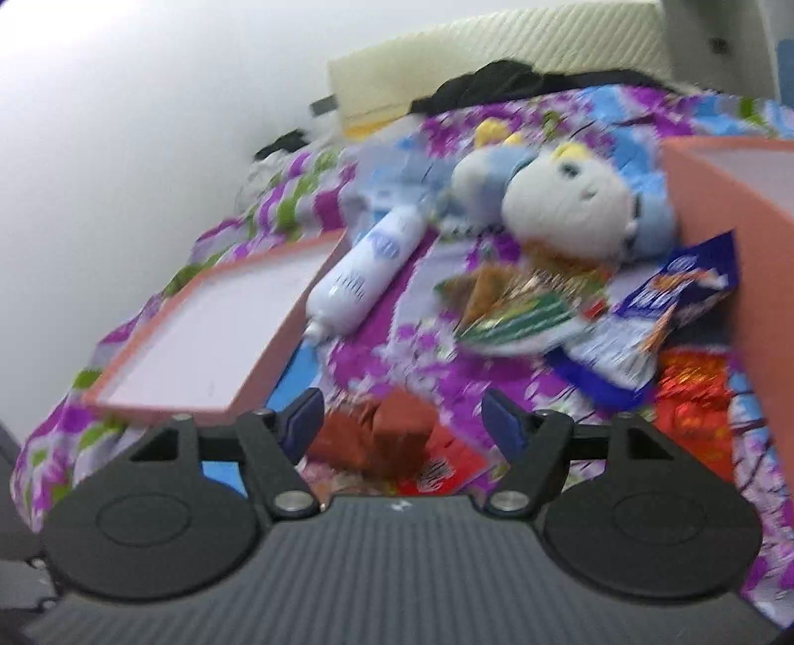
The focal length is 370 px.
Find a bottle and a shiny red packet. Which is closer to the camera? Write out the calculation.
Bottle: pixel (340, 301), depth ~ 34.5 cm
Shiny red packet: pixel (693, 395), depth ~ 17.0 cm
Compare the depths: 17.0 < 34.5
Closer: shiny red packet
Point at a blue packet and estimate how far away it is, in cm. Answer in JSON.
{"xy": [610, 361], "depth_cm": 20.7}
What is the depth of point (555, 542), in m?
0.044
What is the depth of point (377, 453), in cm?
18.9
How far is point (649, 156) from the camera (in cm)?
46.4
